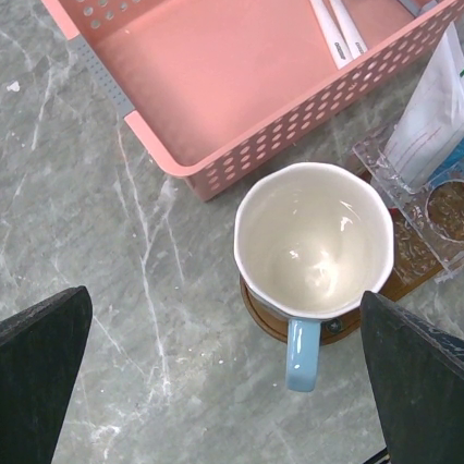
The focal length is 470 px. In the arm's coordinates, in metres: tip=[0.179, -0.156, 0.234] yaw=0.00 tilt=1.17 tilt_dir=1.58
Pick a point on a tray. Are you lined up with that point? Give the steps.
Tray: pixel (204, 51)
Going straight down, the gripper lands at: (245, 348)
Gap right in the image ≈ -0.039 m
Gap up in the image ≈ 0.265 m
Image right, in the arm's axes = (cos(yaw), sin(yaw)) = (cos(0.00), sin(0.00)) = (1.000, 0.000)
Image up, in the arm's axes = (-sin(yaw), cos(yaw)) = (0.000, 1.000)
Move = gap right × image right + gap up × image up = -0.039 × (1.000, 0.000) + 0.265 × (0.000, 1.000) = (-0.039, 0.265) m
New position = tip + move = (0.179, -0.156) + (-0.039, 0.265) = (0.140, 0.109) m
Distance to move = √((-0.039)² + 0.265²) = 0.268 m
Lined up (within 0.02 m)? 0.268 ≥ 0.02, so no
